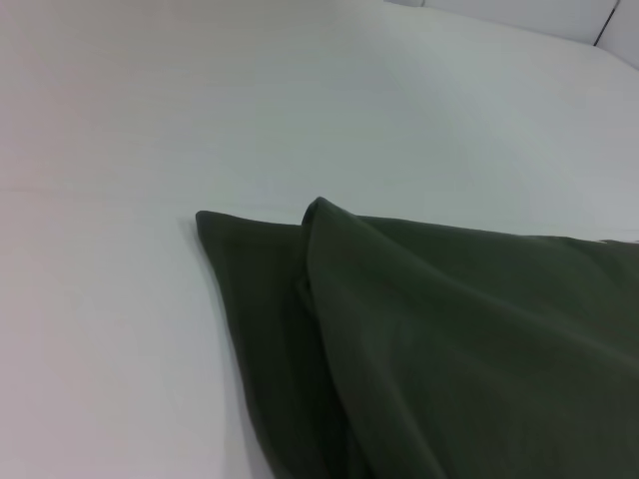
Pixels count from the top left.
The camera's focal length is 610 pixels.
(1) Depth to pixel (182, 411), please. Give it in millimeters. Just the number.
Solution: 235
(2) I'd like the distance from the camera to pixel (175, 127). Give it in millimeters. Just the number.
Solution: 421
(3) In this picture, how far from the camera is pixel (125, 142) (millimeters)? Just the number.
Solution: 386
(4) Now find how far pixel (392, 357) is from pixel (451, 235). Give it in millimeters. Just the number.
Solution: 142
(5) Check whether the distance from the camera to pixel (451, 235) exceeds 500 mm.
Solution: No
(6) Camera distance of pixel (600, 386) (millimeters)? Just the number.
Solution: 314
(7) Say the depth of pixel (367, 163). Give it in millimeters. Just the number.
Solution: 460
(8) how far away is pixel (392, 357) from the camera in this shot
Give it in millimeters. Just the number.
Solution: 282
